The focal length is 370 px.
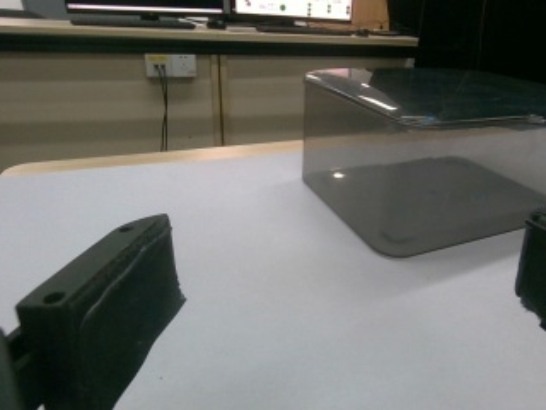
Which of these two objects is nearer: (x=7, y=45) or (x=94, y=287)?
(x=94, y=287)

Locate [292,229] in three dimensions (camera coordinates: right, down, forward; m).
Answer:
(0.016, 0.020, 0.293)

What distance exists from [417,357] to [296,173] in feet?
0.78

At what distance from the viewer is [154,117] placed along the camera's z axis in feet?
4.63

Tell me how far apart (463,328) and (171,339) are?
0.526 ft

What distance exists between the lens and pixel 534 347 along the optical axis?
0.613 ft

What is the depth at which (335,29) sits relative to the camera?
5.712 ft

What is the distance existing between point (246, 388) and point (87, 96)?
4.497 ft

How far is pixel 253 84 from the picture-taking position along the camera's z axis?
1.51m

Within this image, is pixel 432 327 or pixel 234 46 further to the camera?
pixel 234 46

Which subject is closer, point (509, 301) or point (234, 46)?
point (509, 301)

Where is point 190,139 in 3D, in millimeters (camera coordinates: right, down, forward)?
(-324, -261, 1510)

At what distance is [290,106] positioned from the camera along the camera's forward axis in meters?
1.62

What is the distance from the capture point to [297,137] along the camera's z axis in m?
1.70

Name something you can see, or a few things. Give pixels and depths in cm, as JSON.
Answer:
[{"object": "box", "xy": [434, 181], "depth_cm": 23.3}]

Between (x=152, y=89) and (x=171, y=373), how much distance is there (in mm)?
1338

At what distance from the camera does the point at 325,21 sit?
176.3cm

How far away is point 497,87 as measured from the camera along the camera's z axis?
0.992 ft
